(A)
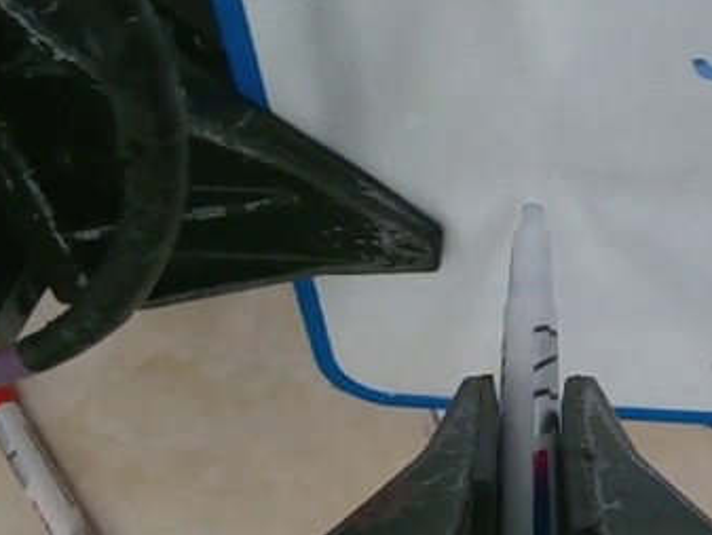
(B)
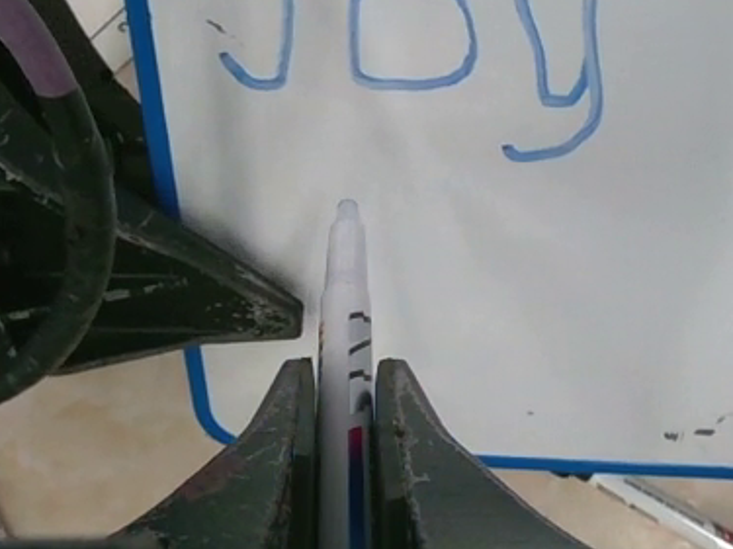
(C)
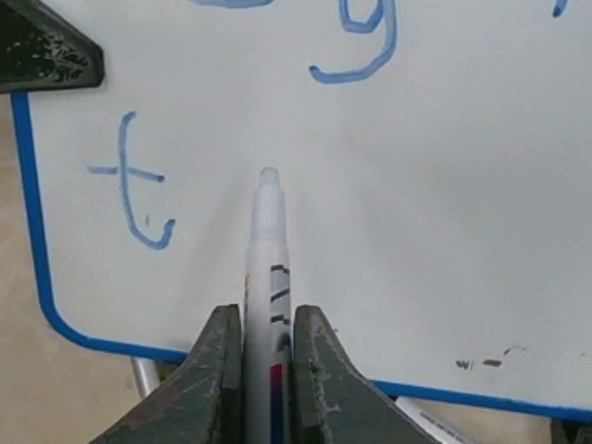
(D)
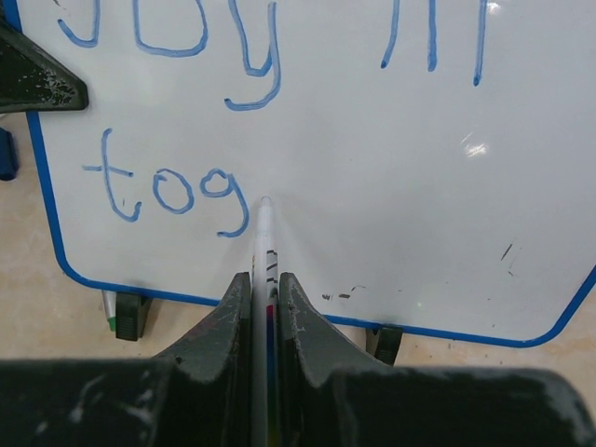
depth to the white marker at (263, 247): 15.8cm
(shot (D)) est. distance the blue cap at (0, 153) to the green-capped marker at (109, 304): 14.0cm
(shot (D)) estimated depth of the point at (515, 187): 19.7cm
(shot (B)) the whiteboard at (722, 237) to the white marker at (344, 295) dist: 11.8cm
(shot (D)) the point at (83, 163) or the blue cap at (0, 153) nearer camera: the point at (83, 163)
